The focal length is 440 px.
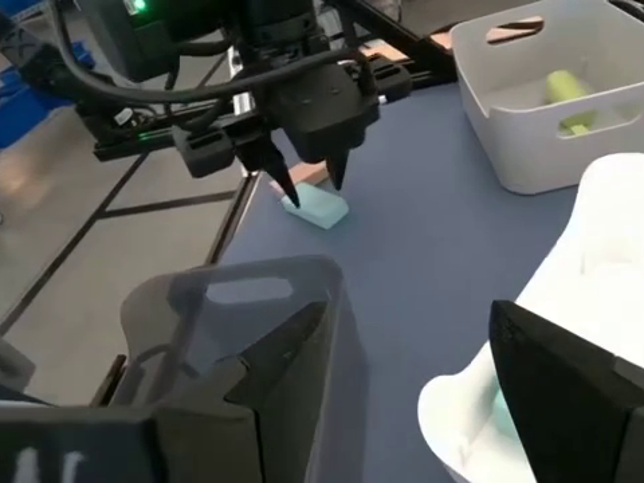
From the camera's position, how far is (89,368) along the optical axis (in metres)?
1.54

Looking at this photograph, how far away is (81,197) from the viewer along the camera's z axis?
2.50 meters

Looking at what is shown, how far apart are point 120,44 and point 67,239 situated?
227.8 cm

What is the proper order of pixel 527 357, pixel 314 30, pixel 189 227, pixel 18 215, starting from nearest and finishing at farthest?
pixel 527 357 < pixel 314 30 < pixel 189 227 < pixel 18 215

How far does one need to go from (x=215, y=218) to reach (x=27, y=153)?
2162 millimetres

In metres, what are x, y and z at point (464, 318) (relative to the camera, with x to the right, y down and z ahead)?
(0.093, 0.050, 0.274)

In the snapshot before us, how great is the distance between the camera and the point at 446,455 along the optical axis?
14.7cm

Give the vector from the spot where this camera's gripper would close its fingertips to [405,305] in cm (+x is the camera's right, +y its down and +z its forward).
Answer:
(3.7, 2.5, 18.9)

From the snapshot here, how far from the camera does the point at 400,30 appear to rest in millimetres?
458

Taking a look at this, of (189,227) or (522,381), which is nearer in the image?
(522,381)

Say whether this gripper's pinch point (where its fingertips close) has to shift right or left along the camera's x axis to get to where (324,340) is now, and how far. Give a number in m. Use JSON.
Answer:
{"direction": "left", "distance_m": 0.021}

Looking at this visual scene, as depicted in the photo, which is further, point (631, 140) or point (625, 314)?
point (631, 140)

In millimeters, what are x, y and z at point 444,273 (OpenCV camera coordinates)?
(89, 23, 305)

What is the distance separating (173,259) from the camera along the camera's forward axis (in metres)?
1.82

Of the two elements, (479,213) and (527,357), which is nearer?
(527,357)

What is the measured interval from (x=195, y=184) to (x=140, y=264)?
1.748ft

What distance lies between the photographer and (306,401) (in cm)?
8.2

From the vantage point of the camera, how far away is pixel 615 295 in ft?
0.80

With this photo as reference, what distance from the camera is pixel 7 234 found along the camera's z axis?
2469 millimetres

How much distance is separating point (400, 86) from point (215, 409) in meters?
0.32

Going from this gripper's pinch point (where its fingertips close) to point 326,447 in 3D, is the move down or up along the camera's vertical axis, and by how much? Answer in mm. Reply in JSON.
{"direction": "down", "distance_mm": 66}

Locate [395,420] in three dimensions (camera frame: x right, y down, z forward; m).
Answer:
(0.042, 0.102, 0.243)

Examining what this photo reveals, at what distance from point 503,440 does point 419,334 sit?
0.08m

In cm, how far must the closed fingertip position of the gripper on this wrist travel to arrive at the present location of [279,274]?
15.4

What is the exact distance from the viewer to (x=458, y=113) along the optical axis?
44.4cm

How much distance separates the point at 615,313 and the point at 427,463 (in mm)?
139

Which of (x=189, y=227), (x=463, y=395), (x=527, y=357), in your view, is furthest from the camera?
(x=189, y=227)
